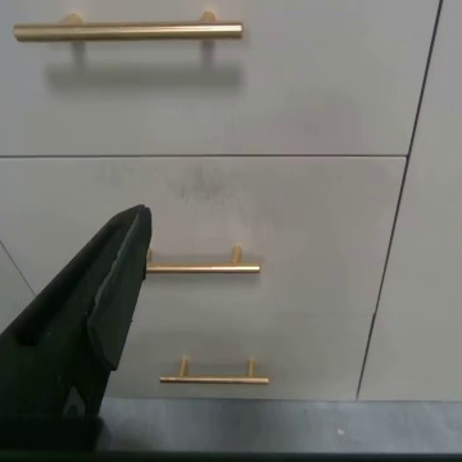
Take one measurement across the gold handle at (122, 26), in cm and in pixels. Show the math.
Physical span ≈ 13.7 cm
Edges: (13, 28), (241, 25)
Span in the image = √((241 - 13)² + (28 - 25)²) = 228 px
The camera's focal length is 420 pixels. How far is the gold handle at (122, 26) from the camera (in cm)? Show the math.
Distance from the camera = focal length · physical span / span in the image = 420 · 13.7 / 228 = 25.2 cm
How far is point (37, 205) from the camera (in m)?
0.373
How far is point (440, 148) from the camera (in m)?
0.318
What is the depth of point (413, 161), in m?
0.328
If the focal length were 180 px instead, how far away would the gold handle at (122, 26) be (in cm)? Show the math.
Distance from the camera = focal length · physical span / span in the image = 180 · 13.7 / 228 = 10.8 cm
